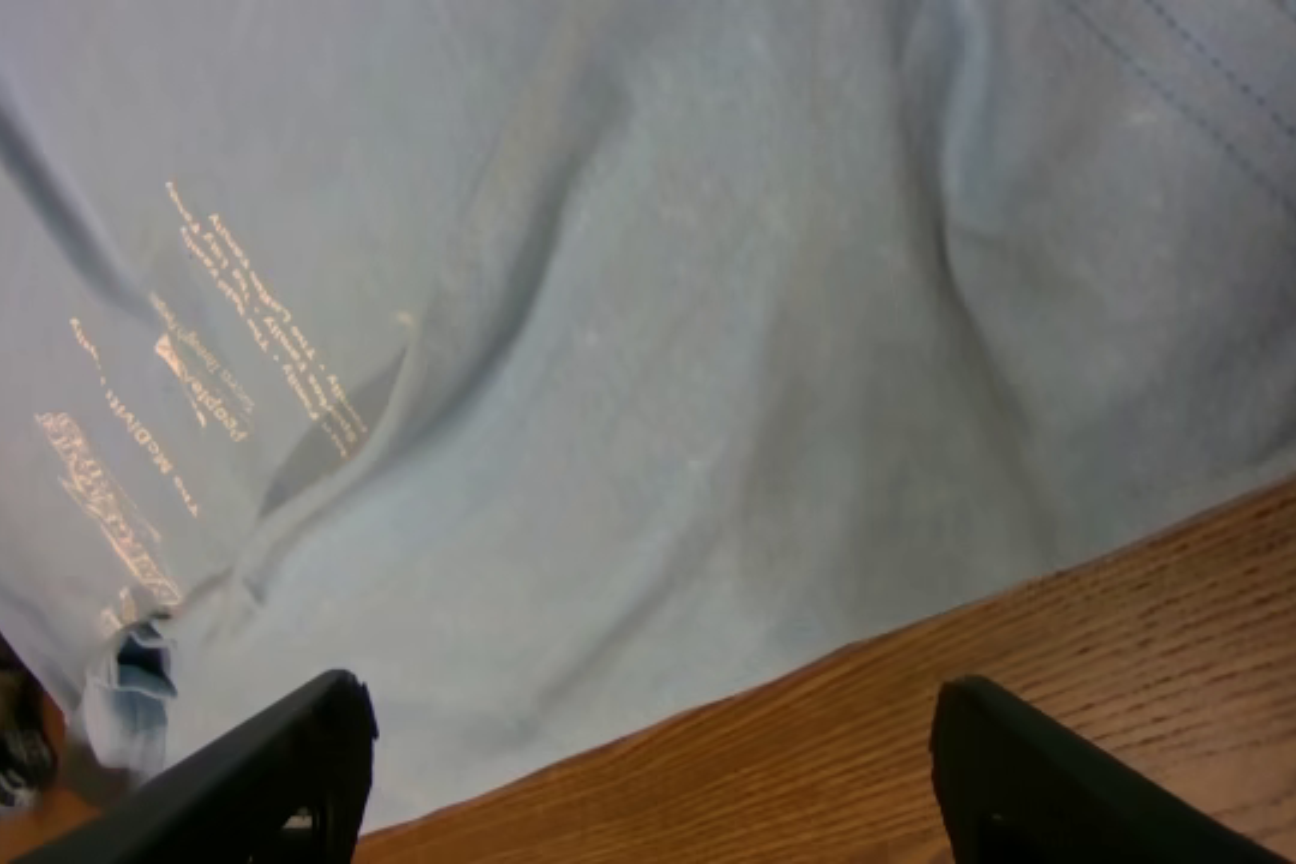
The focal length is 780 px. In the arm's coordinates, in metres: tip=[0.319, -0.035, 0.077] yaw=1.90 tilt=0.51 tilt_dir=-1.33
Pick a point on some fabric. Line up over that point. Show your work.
Fabric: at (543, 351)
Going straight down, the gripper lands at: (854, 458)
Gap right in the picture ≈ -0.082 m
Gap up in the picture ≈ 0.011 m
Picture right, in the arm's axes = (cos(yaw), sin(yaw)) = (cos(1.90), sin(1.90)) = (-0.323, 0.946)
Picture up, in the arm's axes = (-sin(yaw), cos(yaw)) = (-0.946, -0.323)
Move = gap right * picture right + gap up * picture up = -0.082 * (-0.323, 0.946) + 0.011 * (-0.946, -0.323) = (0.016, -0.081) m
Target = tip + move = (0.319, -0.035) + (0.016, -0.081) = (0.335, -0.116) m
Length of the move = sqrt(0.016^2 + (-0.081)^2) = 0.083 m
Lined up before moving (within 0.02 m)? 0.083 >= 0.02, so no
